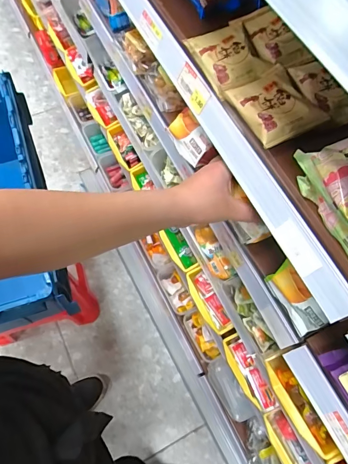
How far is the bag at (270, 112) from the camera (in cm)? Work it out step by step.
Edges: (224, 92), (328, 119)
Actual size ≈ 13.4 cm
Apparent size = √((328 - 224)² + (119 - 92)²) = 107 px
Focal length ≈ 350 px
Distance = focal length × actual size / apparent size = 350 × 13.4 / 107 = 43.8 cm
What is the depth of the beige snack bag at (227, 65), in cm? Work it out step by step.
Edges: (212, 31), (247, 83)
Actual size ≈ 8.6 cm
Apparent size = √((247 - 212)² + (83 - 31)²) = 63 px
Distance = focal length × actual size / apparent size = 350 × 8.6 / 63 = 47.8 cm
